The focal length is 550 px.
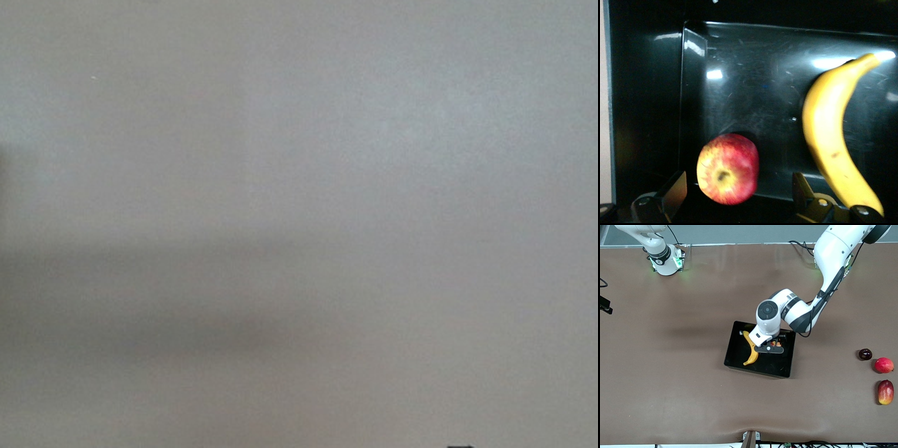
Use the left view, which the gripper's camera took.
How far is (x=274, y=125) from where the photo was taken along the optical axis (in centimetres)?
56.5

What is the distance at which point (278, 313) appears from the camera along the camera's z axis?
584 millimetres

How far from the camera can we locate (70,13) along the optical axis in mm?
567

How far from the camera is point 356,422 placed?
59.1 cm

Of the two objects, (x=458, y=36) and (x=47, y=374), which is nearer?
(x=458, y=36)

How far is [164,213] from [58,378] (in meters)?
0.223

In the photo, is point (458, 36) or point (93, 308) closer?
point (458, 36)

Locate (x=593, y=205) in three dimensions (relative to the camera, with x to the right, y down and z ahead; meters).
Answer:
(0.301, -0.019, 0.551)

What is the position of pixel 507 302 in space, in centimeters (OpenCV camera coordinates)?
(22.0, 8.2, 56.6)

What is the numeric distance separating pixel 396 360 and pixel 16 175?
0.445 meters

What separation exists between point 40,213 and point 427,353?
0.436m

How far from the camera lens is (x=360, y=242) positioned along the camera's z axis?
1.874 ft

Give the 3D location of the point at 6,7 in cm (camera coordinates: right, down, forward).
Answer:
(-29.1, -21.5, 57.1)

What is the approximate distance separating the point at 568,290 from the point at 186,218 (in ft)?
1.332

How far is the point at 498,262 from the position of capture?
56.3cm

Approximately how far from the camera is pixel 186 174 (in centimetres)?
57.6

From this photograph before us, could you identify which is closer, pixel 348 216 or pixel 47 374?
pixel 348 216

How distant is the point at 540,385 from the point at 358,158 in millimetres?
313

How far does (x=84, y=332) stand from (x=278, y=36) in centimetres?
37.3

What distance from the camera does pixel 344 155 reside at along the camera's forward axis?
0.563 m

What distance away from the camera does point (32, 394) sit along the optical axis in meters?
0.613
